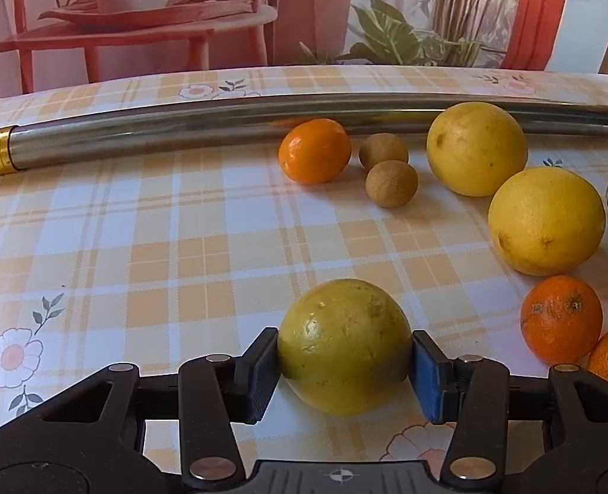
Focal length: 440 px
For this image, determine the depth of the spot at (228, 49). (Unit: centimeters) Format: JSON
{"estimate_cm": 63.5}
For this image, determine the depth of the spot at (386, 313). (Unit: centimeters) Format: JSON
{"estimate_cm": 13.4}
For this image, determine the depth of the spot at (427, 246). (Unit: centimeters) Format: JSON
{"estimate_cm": 21.9}
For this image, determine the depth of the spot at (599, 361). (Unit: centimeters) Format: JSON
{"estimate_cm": 14.8}
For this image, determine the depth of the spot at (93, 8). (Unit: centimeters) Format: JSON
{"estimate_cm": 54.4}
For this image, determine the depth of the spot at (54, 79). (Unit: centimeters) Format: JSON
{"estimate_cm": 61.6}
